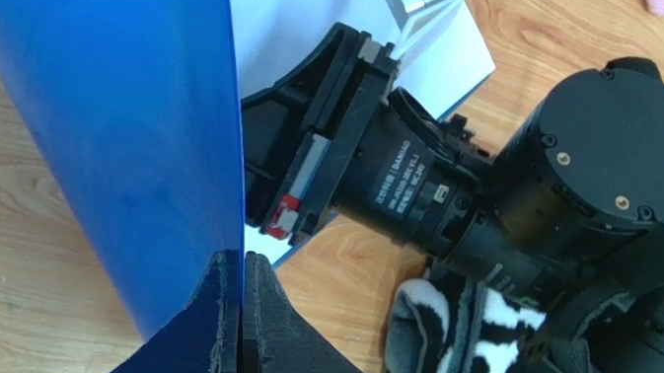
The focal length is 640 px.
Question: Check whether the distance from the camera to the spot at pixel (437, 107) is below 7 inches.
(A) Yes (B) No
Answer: (B) No

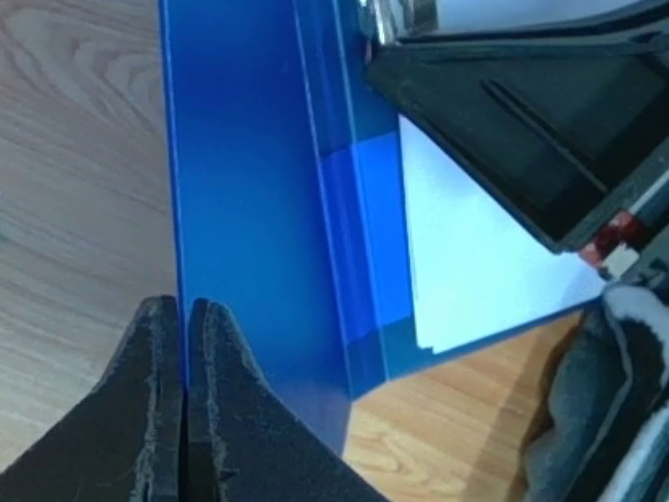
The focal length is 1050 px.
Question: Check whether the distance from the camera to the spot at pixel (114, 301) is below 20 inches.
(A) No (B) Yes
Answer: (B) Yes

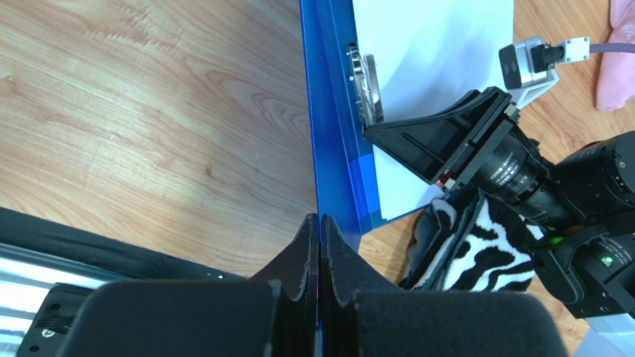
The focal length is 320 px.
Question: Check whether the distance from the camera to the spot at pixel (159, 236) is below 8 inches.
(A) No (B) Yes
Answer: (A) No

